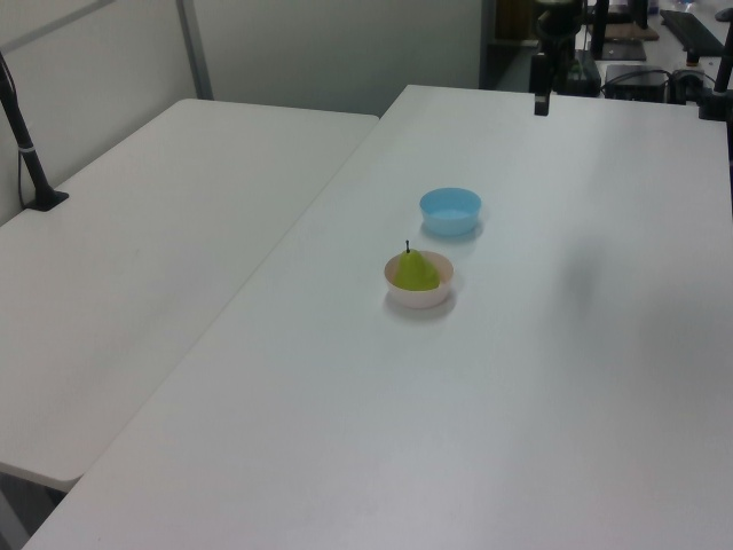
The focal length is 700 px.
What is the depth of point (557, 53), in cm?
105.2
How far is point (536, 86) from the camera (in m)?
1.066
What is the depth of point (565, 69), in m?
1.129
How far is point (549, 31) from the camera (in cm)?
102.3
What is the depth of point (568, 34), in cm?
102.4
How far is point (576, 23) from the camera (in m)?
1.020
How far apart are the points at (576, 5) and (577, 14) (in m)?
0.015
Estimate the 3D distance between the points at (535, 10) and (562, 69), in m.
0.139
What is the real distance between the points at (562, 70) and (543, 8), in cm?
14.1
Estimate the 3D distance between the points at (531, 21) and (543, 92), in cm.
10.7
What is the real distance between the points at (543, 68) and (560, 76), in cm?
12.7
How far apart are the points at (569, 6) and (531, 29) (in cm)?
6.1
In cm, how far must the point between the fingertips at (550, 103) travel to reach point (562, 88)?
4.5
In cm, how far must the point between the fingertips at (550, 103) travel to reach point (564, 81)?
4.9
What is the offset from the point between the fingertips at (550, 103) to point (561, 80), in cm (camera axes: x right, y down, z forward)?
2.3, -4.1, 1.4
